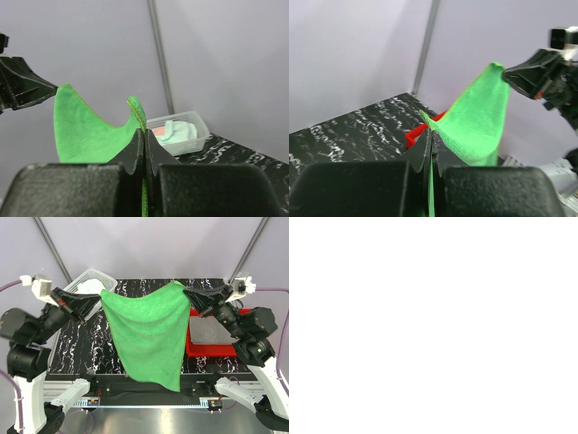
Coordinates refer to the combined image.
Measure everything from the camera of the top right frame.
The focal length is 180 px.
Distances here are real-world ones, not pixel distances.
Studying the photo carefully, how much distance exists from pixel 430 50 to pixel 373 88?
40.6 centimetres

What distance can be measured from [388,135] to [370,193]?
33.80 inches

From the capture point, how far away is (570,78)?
376 millimetres

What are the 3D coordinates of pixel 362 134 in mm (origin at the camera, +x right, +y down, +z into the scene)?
(-338, 114, 821)

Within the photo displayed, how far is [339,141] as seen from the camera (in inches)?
29.87

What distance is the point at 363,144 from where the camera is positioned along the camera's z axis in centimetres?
77.8

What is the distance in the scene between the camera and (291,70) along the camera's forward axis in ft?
1.981

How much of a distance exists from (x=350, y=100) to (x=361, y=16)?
1.306 ft

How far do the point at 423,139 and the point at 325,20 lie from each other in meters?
0.691

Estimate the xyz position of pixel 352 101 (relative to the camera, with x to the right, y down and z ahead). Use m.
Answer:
(-0.417, -0.042, 0.899)

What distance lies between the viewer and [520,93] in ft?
1.233

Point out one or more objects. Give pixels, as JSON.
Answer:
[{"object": "cloth", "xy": [478, 122]}]

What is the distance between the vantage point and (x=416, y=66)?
114.3 cm

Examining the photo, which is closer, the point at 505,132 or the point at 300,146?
the point at 300,146

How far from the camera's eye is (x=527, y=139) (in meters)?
0.889

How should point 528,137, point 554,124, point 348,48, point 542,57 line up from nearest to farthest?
point 542,57
point 348,48
point 554,124
point 528,137

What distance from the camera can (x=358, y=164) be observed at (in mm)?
35

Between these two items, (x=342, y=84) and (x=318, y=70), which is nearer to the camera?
(x=318, y=70)
